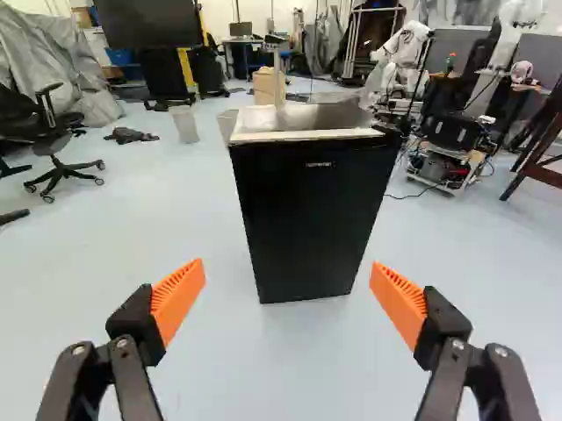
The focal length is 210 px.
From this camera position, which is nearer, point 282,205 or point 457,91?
point 282,205

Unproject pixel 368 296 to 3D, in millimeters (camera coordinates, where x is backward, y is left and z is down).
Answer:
(-1056, -395, 392)

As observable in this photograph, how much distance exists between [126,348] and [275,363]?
901 millimetres

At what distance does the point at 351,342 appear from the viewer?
90.0cm

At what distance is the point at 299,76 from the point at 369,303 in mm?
7854

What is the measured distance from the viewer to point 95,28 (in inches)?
134.11

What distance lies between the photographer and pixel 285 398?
2.461 ft

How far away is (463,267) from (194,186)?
2.058 metres

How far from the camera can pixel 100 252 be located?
1.277 m

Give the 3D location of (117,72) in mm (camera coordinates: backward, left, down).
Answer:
(-4735, 4027, -3432)

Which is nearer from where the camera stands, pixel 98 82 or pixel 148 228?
pixel 148 228

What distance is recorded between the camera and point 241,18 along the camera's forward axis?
588.9cm

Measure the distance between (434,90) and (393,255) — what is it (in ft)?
7.351

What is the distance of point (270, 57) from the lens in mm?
6460

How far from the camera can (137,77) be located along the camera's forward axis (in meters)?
4.875

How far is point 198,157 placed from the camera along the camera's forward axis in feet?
7.663
